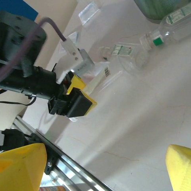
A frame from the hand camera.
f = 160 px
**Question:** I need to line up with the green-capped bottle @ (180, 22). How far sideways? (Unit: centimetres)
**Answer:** The TCP must translate sideways to align with the green-capped bottle @ (180, 22), by 16.2 centimetres right.

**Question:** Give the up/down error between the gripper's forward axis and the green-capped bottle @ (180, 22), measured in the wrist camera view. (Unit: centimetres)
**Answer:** In the gripper frame, the vertical correction needed to align with the green-capped bottle @ (180, 22) is 6.4 centimetres up.

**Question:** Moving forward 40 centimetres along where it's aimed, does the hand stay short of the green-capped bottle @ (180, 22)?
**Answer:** no

